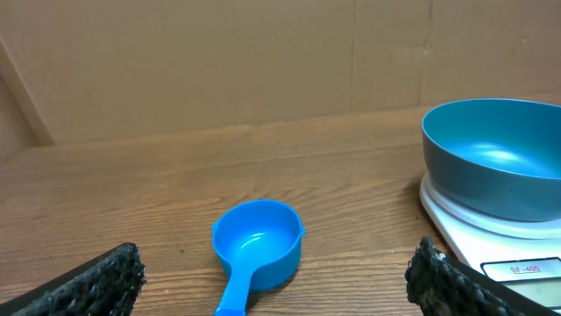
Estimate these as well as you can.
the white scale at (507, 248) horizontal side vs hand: right
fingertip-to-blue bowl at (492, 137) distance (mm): 372
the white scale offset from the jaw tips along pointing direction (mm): 124
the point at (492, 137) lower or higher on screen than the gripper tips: higher
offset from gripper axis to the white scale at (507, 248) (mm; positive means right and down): [206, 114]
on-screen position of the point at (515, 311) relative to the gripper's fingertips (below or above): below
